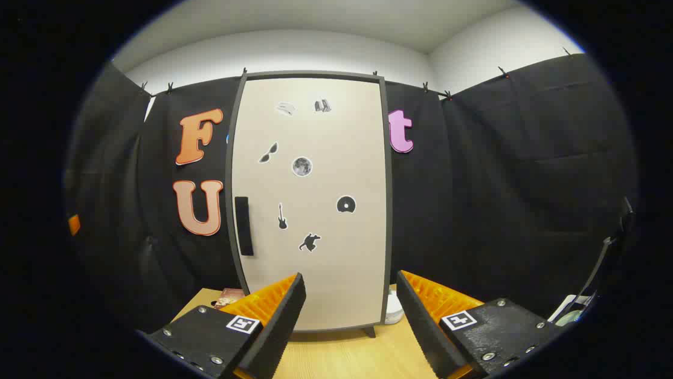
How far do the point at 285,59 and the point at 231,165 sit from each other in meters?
1.20

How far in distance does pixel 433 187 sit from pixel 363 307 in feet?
2.82

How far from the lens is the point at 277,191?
1.306 feet

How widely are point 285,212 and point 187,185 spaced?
80.3 centimetres

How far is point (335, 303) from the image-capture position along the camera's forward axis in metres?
0.41

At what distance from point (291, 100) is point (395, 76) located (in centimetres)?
138.9

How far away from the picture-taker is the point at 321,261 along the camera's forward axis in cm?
40.8

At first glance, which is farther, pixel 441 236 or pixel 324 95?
pixel 441 236

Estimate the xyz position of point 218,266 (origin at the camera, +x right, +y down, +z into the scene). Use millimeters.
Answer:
(-658, 481, 846)

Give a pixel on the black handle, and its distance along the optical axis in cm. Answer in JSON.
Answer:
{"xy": [243, 225], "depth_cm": 37.0}

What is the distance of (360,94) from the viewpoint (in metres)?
0.43

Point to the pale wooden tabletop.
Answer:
(334, 364)

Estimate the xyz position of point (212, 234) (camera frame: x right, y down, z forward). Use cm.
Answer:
(-65.7, 26.6, 84.6)

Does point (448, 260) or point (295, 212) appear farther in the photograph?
point (448, 260)

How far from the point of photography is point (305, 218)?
0.41 meters

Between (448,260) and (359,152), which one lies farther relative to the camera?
(448,260)

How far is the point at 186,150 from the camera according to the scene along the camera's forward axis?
81.2 centimetres

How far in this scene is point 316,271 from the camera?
0.41 m

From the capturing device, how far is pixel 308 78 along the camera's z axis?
406 millimetres
